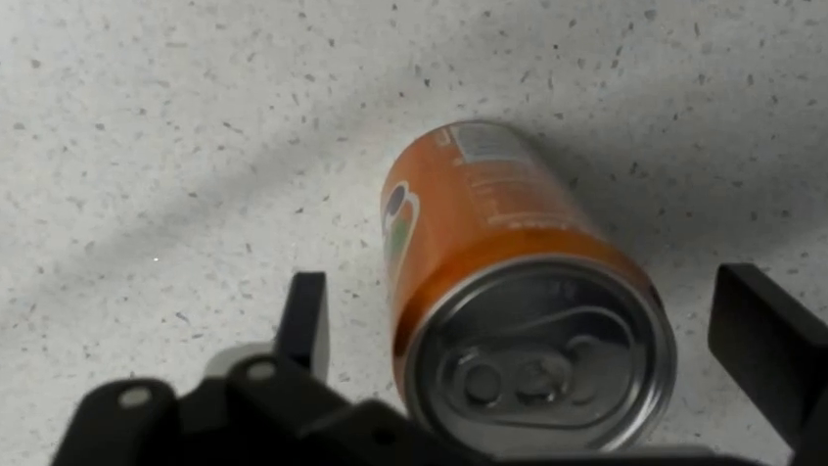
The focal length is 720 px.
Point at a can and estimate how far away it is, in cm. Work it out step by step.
Pixel: (533, 342)
Edges: (389, 298), (648, 277)
Size in pixels = √((648 - 389)² + (298 - 277)²) = 260 px
Actual size ≈ 5.2 cm
Distance from the camera = focal length × actual size / size in pixels = 720 × 5.2 / 260 = 14.4 cm
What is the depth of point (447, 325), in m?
0.138
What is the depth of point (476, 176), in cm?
17.4
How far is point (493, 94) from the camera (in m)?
0.223
